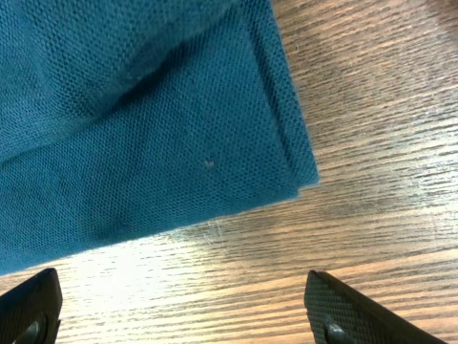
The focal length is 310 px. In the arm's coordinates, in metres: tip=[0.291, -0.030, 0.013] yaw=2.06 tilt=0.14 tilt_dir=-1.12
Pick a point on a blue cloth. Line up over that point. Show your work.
Blue cloth: at (95, 127)
Spot straight below the gripper: (199, 234)
Gap right in the picture ≈ -0.032 m
Gap up in the picture ≈ 0.043 m
Picture right, in the arm's axes = (cos(yaw), sin(yaw)) = (cos(2.06), sin(2.06)) = (-0.470, 0.883)
Picture up, in the arm's axes = (-sin(yaw), cos(yaw)) = (-0.883, -0.470)
Move = gap right · picture right + gap up · picture up = -0.032 · (-0.470, 0.883) + 0.043 · (-0.883, -0.470) = (-0.023, -0.048) m
Target = tip + move = (0.291, -0.030) + (-0.023, -0.048) = (0.268, -0.078) m
Distance to move = √((-0.023)² + (-0.048)²) = 0.053 m
Lined up before the move (within 0.02 m)? 0.053 ≥ 0.02, so no
